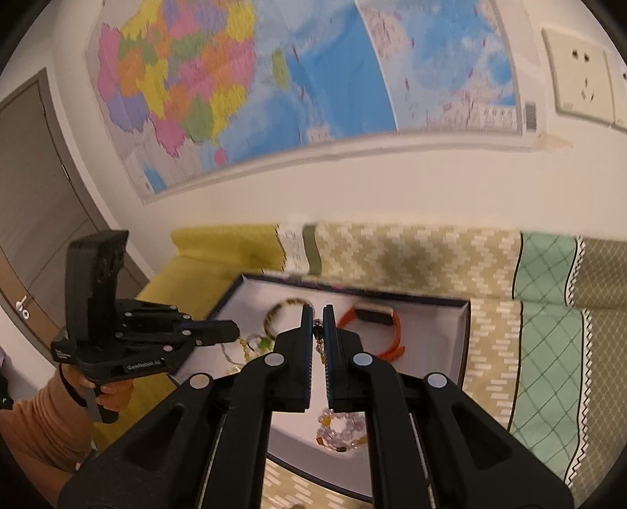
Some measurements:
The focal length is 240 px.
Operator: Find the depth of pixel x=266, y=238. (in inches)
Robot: ~15.6 inches
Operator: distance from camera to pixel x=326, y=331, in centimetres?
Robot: ~10.0 centimetres
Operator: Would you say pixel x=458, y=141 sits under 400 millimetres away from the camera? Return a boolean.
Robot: true
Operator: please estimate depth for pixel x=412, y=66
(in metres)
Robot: ~0.161 metres
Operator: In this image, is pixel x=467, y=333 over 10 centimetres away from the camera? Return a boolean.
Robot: true
